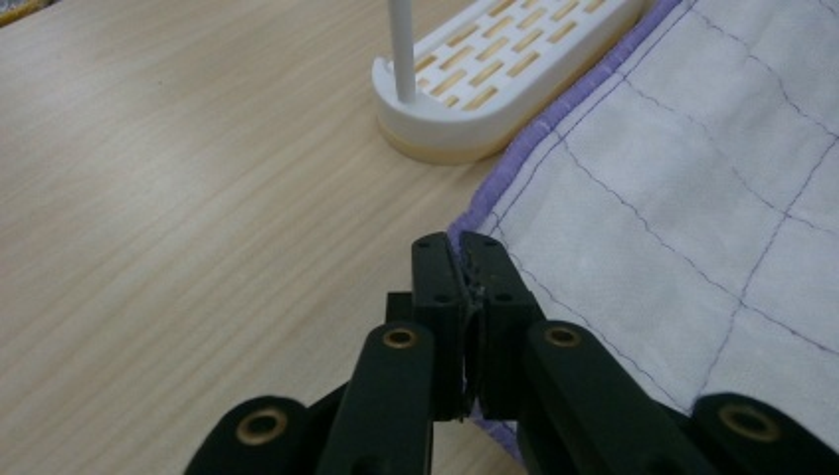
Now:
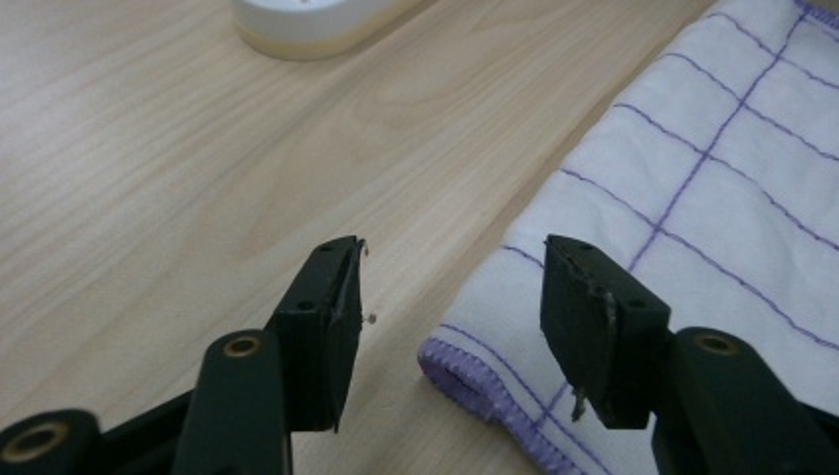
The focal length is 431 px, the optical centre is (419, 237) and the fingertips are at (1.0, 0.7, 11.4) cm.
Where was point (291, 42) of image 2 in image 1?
[446, 149]
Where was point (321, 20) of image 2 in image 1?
[481, 126]
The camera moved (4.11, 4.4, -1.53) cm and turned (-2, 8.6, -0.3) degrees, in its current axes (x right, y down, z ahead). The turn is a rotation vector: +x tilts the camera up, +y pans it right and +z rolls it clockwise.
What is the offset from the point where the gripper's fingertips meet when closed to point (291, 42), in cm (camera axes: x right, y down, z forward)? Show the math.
Match in image 1: (446, 149)
Lens distortion: small
With the camera's turn undone = (446, 149) rotated by (2, -8.6, 0.3) degrees = (382, 133)
Parallax in x = 382 - 291 = 91 px
Pixels from centre = 382 - 419 = -37 px
Depth = (focal length × move right - pixels from centre × move ahead) / parallax = (431 × 4.11 - (-37) × (-1.53)) / 91 = (1771.41 - 56.61) / 91 = 1714.8 / 91 = 18.8 cm
Right of the camera = (x - centre x) × depth / focal length = (291 - 419) × 18.8 / 431 = -5.6 cm
Down from the camera = (y - centre y) × depth / focal length = (42 - 237) × 18.8 / 431 = -8.5 cm
From the fingertips = (right, down, depth) - fingertips = (-5.6, -8.5, 18.8) - (1.0, 0.7, 11.4) = (-6.6, -9.2, 7.4) cm
Between the fingers? no
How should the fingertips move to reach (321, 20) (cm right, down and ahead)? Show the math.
Match in image 1: (481, 126)
Lens distortion: small
With the camera's turn undone = (481, 126) rotated by (2, -8.6, 0.3) degrees = (417, 111)
Parallax in x = 417 - 321 = 96 px
Pixels from centre = 417 - 419 = -2 px
Depth = (focal length × move right - pixels from centre × move ahead) / parallax = (431 × 4.11 - (-2) × (-1.53)) / 96 = (1771.41 - 3.06) / 96 = 1768.35 / 96 = 18.4 cm
Right of the camera = (x - centre x) × depth / focal length = (321 - 419) × 18.4 / 431 = -4.2 cm
Down from the camera = (y - centre y) × depth / focal length = (20 - 237) × 18.4 / 431 = -9.3 cm
From the fingertips = (right, down, depth) - fingertips = (-4.2, -9.3, 18.4) - (1.0, 0.7, 11.4) = (-5.2, -10.0, 7.0) cm
Between the fingers? no
